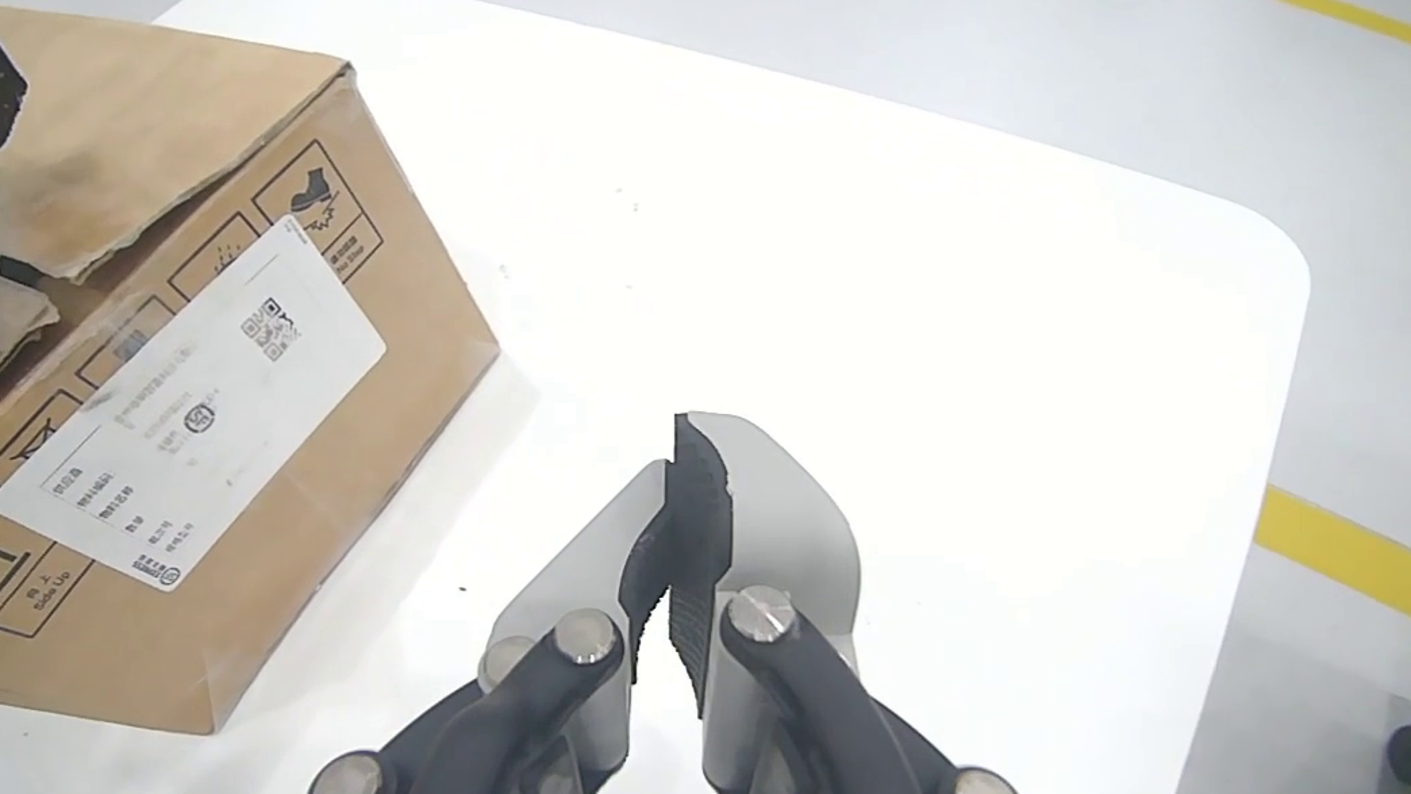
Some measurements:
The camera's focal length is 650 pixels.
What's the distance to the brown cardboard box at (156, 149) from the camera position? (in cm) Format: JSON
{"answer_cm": 21.8}
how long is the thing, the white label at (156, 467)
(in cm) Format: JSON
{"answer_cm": 12.8}
